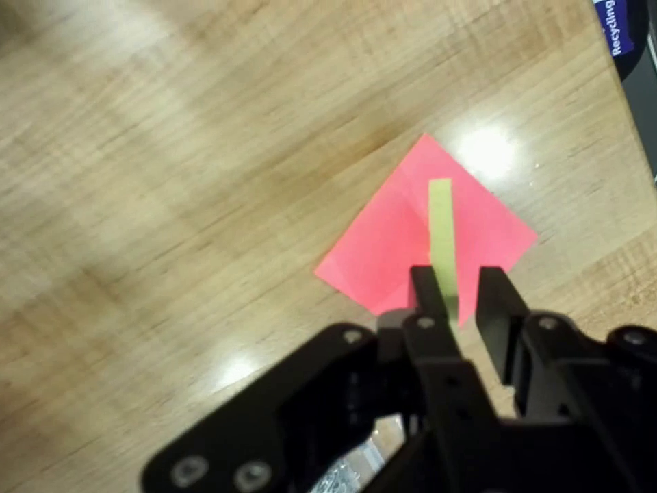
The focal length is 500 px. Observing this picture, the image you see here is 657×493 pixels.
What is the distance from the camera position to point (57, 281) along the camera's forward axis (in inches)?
8.40

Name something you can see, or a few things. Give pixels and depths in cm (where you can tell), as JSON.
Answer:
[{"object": "yellow sticky note", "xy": [441, 212]}, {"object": "light-wood table", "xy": [136, 274], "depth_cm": 21.7}, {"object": "pink sticky note", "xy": [376, 247], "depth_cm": 22.4}]

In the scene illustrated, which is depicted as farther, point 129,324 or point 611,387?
point 129,324

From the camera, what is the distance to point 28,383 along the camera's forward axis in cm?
22.6

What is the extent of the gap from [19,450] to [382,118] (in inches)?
8.55

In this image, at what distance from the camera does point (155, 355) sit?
23.0 cm

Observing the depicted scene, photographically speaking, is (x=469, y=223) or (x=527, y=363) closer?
(x=527, y=363)

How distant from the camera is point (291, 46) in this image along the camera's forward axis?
19.6 cm

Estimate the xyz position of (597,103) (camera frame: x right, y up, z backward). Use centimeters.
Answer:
(12.1, 6.5, -21.8)

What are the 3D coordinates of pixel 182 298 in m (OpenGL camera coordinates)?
(-0.063, -0.022, -0.223)

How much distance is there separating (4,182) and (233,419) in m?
0.158

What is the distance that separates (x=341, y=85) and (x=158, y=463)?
0.522 feet

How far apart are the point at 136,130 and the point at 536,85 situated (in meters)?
0.166

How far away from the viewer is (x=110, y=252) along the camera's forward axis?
0.697 ft

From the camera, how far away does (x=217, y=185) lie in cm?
20.9

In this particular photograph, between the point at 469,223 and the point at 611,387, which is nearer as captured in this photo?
the point at 611,387

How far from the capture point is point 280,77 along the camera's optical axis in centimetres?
19.9

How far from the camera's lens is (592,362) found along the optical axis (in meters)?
0.099
